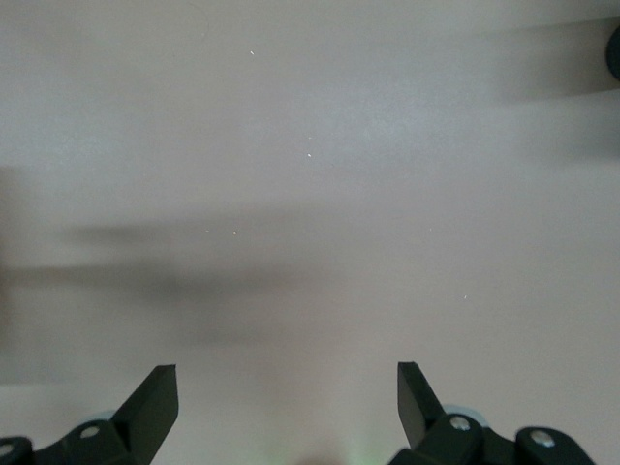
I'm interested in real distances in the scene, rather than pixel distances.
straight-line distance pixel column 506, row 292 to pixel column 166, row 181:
58 cm
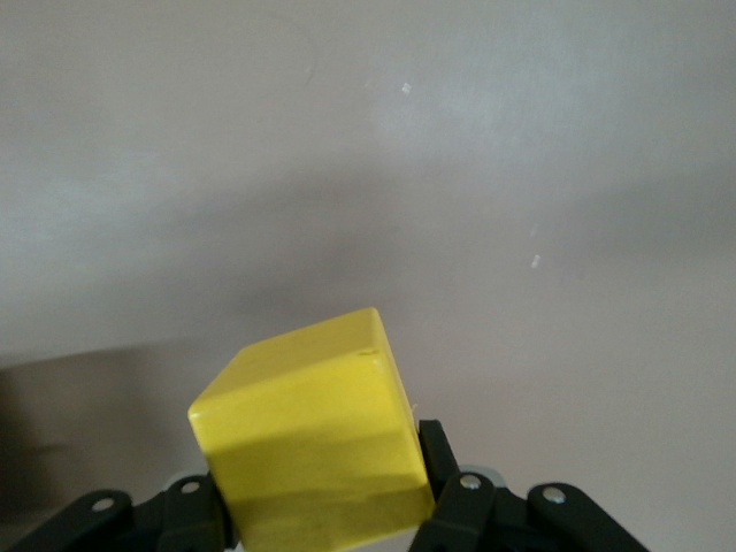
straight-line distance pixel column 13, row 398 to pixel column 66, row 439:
6 cm
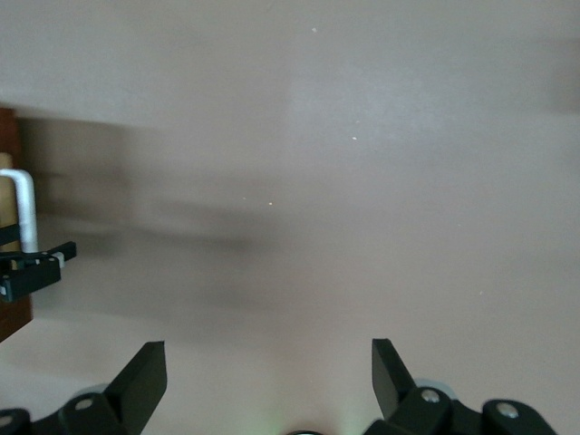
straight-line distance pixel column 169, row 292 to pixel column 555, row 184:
67 cm
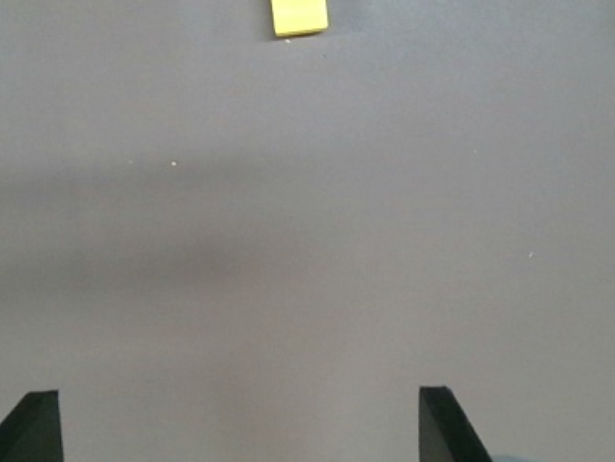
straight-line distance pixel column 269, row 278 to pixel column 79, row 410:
27 cm
